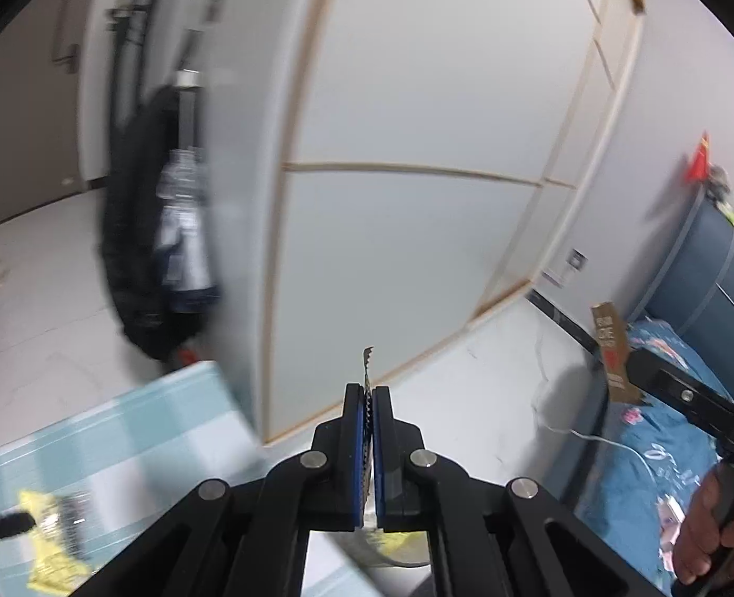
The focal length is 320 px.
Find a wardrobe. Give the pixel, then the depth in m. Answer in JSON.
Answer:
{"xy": [418, 167], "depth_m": 0.409}

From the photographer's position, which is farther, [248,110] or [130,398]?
[130,398]

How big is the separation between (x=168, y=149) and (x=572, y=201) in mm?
1625

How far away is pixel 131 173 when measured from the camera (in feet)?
1.033

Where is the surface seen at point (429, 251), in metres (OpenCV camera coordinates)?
(0.111, -0.085, 0.572)

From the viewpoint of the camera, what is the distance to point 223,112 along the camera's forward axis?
29.2cm

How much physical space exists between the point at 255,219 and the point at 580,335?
5.620ft

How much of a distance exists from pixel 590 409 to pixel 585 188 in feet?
3.415

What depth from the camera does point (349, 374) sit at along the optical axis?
0.668 metres

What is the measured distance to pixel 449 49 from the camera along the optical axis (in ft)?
0.965

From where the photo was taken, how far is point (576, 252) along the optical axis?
4.547ft

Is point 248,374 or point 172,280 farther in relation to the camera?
point 248,374

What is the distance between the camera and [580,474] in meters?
0.555

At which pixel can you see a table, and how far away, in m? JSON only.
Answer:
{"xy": [118, 447], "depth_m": 0.258}

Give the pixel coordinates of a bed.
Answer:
[654, 431]

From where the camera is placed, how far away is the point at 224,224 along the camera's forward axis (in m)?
0.359

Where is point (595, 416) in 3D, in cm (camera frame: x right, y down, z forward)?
(69.7, 34.6, 75.1)

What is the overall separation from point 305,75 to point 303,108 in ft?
0.106

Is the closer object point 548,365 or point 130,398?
point 130,398

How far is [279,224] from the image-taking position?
0.319m
